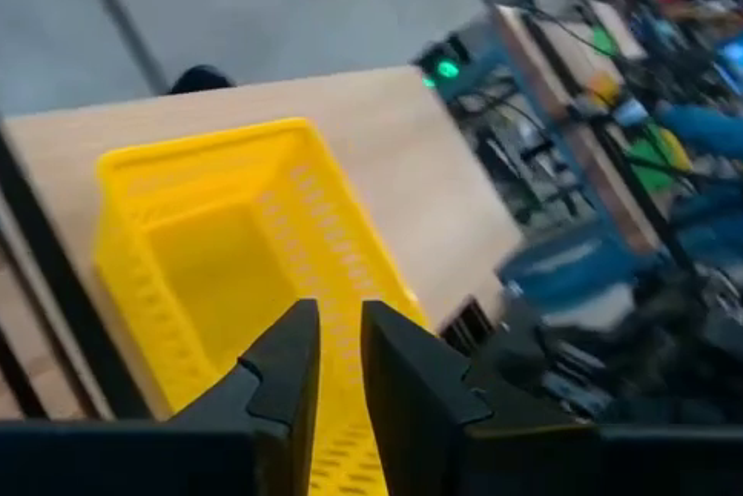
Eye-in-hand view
Measure how far the shelf plank at <422, 157> is from the gripper's fingertips. Answer in inches. Answer: I estimate 14.1 inches.
